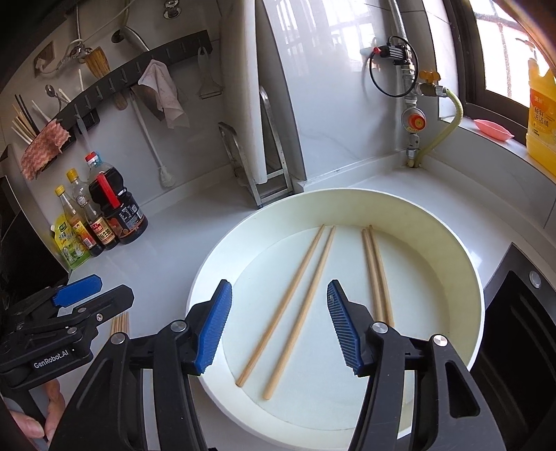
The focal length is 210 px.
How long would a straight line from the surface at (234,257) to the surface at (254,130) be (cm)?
19.3

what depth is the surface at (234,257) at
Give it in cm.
26.5

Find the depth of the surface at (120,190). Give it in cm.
41.4

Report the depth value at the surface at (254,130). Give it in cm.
29.8

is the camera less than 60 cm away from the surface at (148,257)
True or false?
true

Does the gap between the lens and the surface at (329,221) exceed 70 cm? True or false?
false

